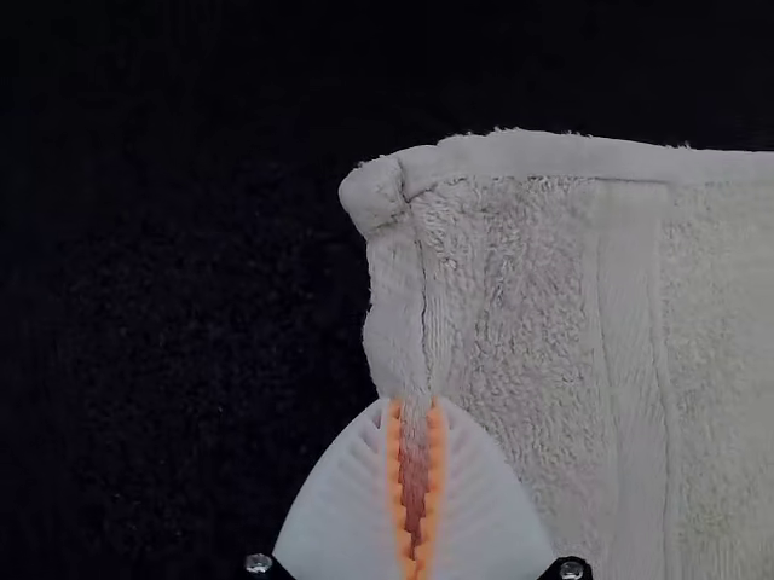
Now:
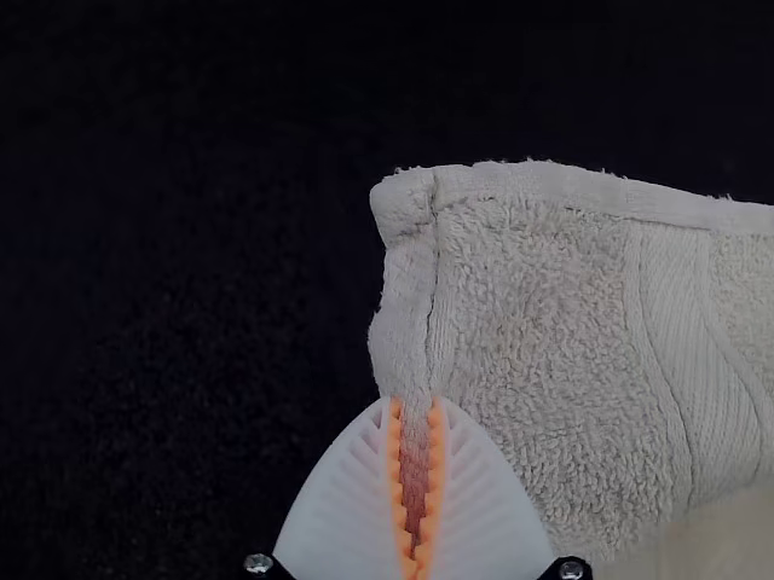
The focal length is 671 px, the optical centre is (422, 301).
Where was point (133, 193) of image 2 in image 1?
[25, 323]
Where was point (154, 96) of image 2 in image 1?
[51, 186]
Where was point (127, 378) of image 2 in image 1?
[35, 561]
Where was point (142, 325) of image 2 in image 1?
[43, 499]
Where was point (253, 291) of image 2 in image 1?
[167, 468]
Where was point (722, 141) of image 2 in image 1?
out of view
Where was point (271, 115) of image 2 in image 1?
[187, 214]
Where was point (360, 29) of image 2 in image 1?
[308, 85]
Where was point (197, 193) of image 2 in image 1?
[97, 327]
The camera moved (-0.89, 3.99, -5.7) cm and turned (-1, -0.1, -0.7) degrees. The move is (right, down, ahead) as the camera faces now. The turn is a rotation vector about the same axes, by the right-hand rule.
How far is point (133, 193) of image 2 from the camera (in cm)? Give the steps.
In image 1: (25, 323)
Lens distortion: too large to triangulate
Estimated depth ≈ 21.1 cm
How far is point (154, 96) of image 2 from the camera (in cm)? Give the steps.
In image 1: (51, 186)
Lens distortion: too large to triangulate
Estimated depth ≈ 22.7 cm
